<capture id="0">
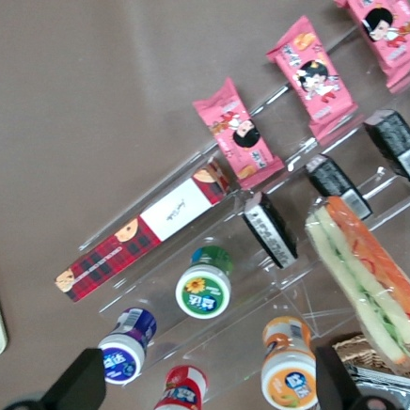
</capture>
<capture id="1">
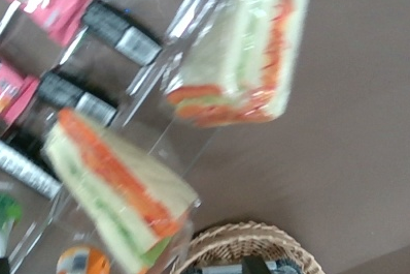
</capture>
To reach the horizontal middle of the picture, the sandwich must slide right.
